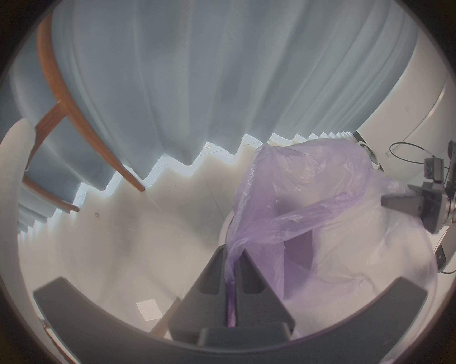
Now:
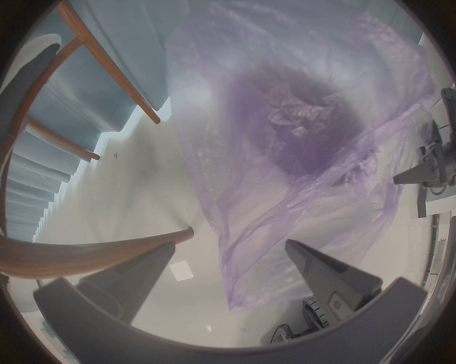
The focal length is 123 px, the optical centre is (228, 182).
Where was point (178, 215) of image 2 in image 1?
[166, 286]
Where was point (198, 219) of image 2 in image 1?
[185, 290]
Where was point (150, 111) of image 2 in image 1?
[136, 182]
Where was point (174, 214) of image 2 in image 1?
[161, 285]
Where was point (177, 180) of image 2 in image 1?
[164, 256]
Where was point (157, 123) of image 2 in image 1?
[142, 191]
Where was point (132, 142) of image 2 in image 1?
[115, 206]
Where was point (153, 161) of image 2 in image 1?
[138, 232]
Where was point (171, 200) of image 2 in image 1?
[158, 273]
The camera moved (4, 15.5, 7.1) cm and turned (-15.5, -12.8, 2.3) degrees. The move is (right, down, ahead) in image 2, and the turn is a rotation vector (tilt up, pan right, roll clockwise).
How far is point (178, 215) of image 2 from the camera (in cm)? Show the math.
In image 1: (166, 286)
Lens distortion: too large to triangulate
Depth by eye ≈ 35.7 cm
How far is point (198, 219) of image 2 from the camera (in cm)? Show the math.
In image 1: (185, 290)
Lens distortion: too large to triangulate
Depth by eye ≈ 36.0 cm
